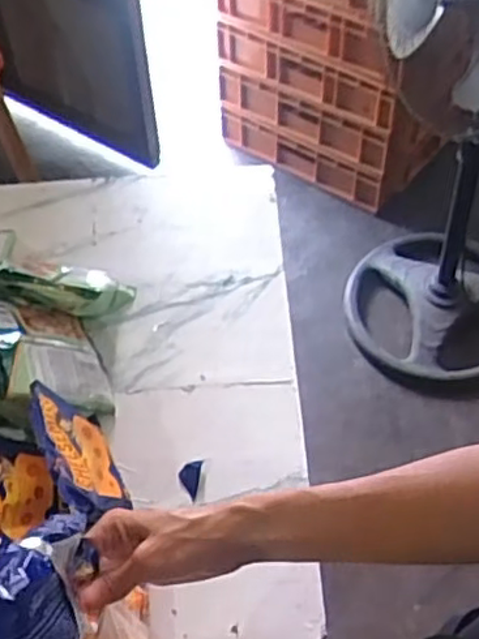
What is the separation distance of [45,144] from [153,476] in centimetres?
162.8

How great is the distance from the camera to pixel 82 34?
7.158 ft

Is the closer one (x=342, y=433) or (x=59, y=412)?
(x=59, y=412)

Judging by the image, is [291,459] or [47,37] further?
[47,37]

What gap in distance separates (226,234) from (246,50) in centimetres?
110.2

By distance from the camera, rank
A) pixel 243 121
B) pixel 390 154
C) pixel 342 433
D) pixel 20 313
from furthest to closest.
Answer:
1. pixel 243 121
2. pixel 390 154
3. pixel 342 433
4. pixel 20 313

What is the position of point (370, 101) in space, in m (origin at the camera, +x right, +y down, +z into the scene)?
(0.281, -0.467, 1.786)

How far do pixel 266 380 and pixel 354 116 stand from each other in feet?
3.556

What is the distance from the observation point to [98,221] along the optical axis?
1057 mm

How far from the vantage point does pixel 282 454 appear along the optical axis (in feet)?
2.709

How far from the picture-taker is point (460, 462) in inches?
18.81

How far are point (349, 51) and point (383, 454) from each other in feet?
2.791

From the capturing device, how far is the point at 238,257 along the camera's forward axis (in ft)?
3.295

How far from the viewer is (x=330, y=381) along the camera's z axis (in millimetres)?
1716

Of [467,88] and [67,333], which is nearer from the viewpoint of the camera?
[67,333]

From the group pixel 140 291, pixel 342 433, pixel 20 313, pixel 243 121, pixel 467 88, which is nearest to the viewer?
pixel 20 313

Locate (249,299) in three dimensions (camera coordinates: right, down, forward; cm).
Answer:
(1.2, -2.2, 96.6)

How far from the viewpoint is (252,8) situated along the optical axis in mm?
1901

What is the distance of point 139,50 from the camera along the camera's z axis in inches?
87.05

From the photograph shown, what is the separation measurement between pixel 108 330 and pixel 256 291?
0.615ft

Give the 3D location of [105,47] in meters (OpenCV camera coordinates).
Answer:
(-0.368, -0.726, 2.200)

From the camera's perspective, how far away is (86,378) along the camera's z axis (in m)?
0.852

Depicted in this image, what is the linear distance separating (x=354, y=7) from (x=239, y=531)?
57.87 inches
